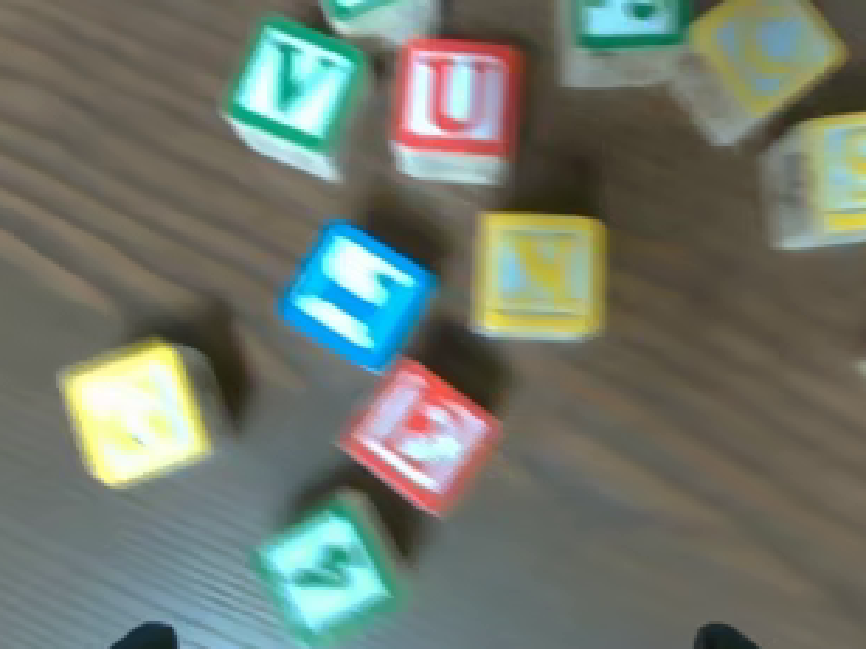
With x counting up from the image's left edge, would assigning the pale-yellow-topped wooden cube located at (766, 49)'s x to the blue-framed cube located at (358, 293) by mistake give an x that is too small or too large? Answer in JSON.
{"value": "too large"}
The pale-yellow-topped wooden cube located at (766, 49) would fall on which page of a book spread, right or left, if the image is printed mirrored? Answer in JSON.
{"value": "left"}
